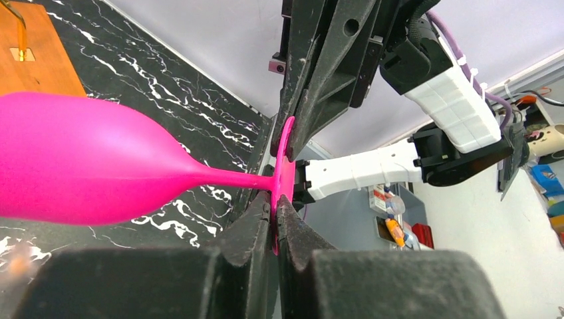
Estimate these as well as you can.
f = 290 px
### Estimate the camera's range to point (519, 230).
Around 195.1cm.

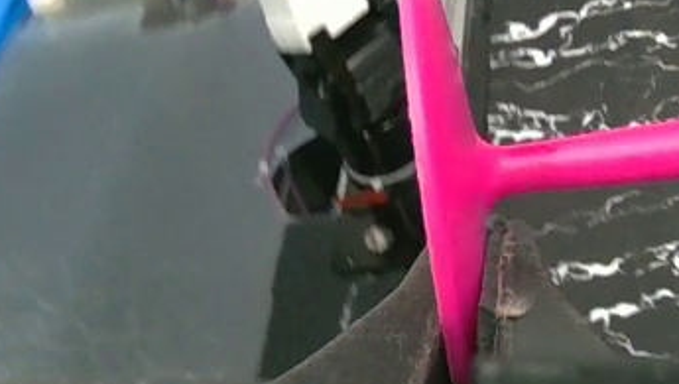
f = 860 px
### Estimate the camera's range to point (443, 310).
Around 9.6cm.

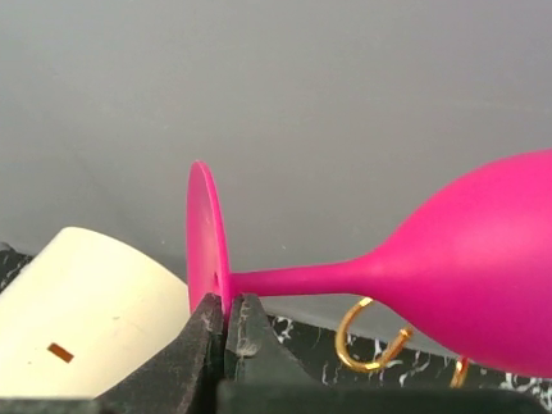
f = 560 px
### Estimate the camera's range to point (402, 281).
Around 17.2cm.

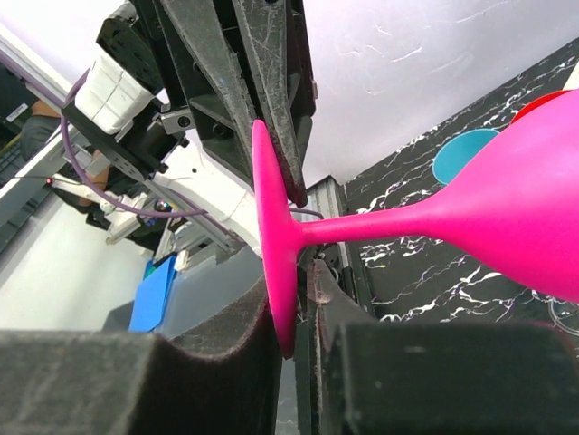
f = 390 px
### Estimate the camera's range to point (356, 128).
Around 81.0cm.

